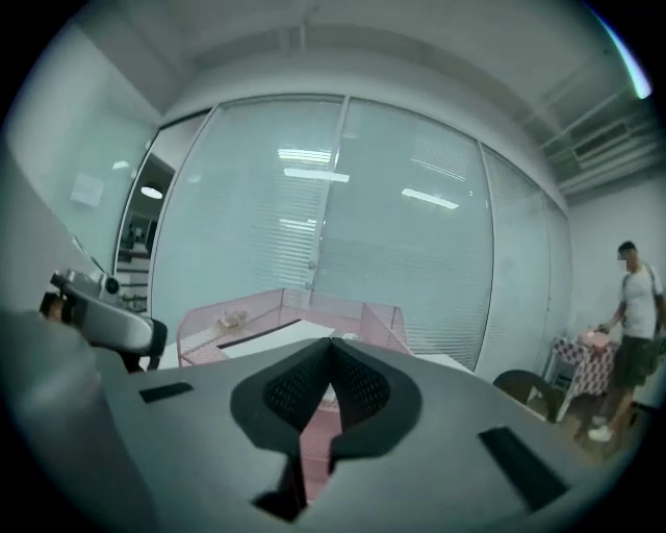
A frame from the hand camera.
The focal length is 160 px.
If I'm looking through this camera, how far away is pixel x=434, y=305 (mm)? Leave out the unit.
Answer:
731
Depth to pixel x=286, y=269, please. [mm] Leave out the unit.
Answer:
740
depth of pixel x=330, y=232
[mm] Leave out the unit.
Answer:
759
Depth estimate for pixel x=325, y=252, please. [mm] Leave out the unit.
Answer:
750
